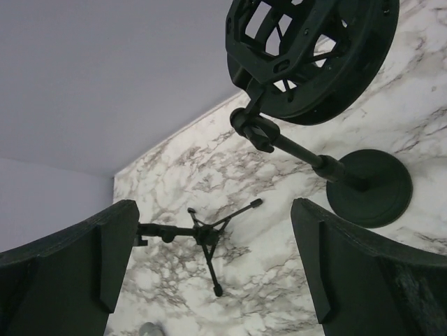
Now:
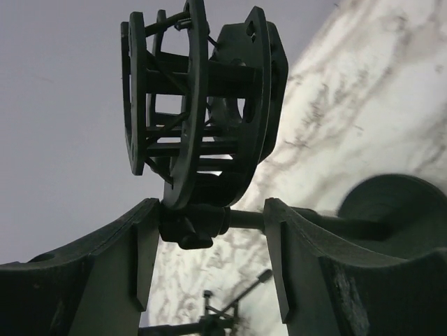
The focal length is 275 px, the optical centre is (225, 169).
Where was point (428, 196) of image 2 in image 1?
[399, 170]
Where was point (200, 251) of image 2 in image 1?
[187, 176]
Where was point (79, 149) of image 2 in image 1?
[103, 54]
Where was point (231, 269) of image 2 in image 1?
[219, 194]
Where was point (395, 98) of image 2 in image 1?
[397, 98]
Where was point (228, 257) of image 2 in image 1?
[219, 184]
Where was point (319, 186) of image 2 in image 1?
[319, 146]
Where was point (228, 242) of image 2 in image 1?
[221, 172]
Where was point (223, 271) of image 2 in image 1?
[210, 195]
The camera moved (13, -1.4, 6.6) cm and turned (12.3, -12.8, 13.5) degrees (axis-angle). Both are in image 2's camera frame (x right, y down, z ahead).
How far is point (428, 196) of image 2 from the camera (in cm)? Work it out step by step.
Same point in image 1: (399, 170)
Lens distortion: small
Corrected for the turn = (399, 170) rotated by (-12.3, 12.8, -13.5) degrees = (505, 178)
Parallax in x = 505 - 428 = 77 px
Pixels from centre = 505 - 225 = 280 px
Depth = (focal length * move right - pixels from centre * move ahead) / parallax = (275 * 13 - 280 * 6.6) / 77 = (3575 - 1848) / 77 = 1727 / 77 = 22.4 cm
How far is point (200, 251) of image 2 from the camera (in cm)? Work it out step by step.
Same point in image 1: (187, 176)
Lens distortion: small
Corrected for the turn = (187, 176) rotated by (-12.3, 12.8, -13.5) degrees = (258, 238)
Parallax in x = 258 - 200 = 58 px
Pixels from centre = 258 - 225 = 33 px
Depth = (focal length * move right - pixels from centre * move ahead) / parallax = (275 * 13 - 33 * 6.6) / 58 = (3575 - 217.8) / 58 = 3357.2 / 58 = 57.9 cm
